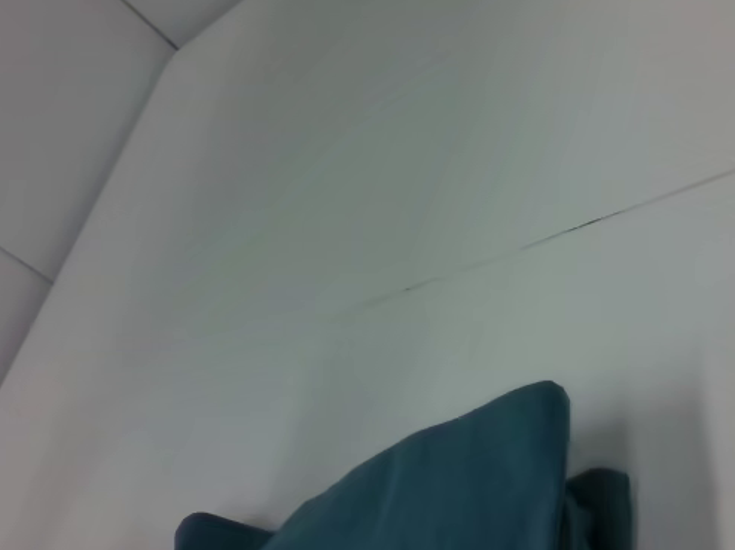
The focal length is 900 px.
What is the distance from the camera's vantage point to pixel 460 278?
47.2cm

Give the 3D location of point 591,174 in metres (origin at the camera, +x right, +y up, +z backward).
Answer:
(0.110, 0.049, -0.445)

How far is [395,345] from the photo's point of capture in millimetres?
478

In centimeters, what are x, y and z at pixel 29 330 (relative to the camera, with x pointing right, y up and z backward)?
(-37.4, -6.2, -100.3)

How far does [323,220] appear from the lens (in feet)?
2.06

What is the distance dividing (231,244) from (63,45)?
1.749ft

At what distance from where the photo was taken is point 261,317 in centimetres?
60.7

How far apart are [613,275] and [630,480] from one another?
4.02 inches

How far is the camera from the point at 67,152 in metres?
1.09

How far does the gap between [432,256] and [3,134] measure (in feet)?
2.32

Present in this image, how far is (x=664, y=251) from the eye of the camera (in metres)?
0.38

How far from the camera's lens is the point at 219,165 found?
0.85 m

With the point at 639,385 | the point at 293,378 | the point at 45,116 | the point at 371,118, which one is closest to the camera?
the point at 639,385

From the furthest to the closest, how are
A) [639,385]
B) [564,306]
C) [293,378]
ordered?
[293,378], [564,306], [639,385]

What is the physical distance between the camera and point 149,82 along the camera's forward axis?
1194 millimetres

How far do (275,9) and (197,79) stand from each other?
5.46 inches

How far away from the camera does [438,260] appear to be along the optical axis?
0.50 m

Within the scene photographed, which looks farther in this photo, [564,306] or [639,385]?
[564,306]

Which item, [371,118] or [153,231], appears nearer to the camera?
[371,118]

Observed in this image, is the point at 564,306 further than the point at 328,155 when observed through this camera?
No

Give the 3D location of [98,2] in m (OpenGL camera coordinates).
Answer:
(-0.337, 0.342, -1.154)

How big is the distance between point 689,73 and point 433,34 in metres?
0.27

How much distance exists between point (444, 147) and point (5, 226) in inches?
24.94
